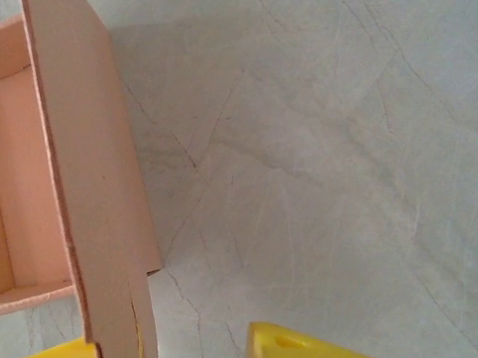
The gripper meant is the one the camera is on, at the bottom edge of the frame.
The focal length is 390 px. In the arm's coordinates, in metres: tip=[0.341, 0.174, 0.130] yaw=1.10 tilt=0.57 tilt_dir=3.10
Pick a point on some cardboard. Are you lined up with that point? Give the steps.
Cardboard: pixel (45, 198)
Where the gripper would land: (250, 273)
Error right in the picture ≈ -0.128 m
Error up in the picture ≈ 0.044 m
Picture right, in the arm's axes = (cos(yaw), sin(yaw)) = (cos(1.10), sin(1.10)) = (0.454, 0.891)
Picture up, in the arm's axes = (-sin(yaw), cos(yaw)) = (-0.891, 0.454)
Move = error right * picture right + error up * picture up = -0.128 * (0.454, 0.891) + 0.044 * (-0.891, 0.454) = (-0.097, -0.094) m
Goal = tip + move = (0.341, 0.174) + (-0.097, -0.094) = (0.244, 0.080) m
Distance to move = sqrt((-0.097)^2 + (-0.094)^2) = 0.135 m
Lined up (within 0.02 m)? 0.135 >= 0.02, so no
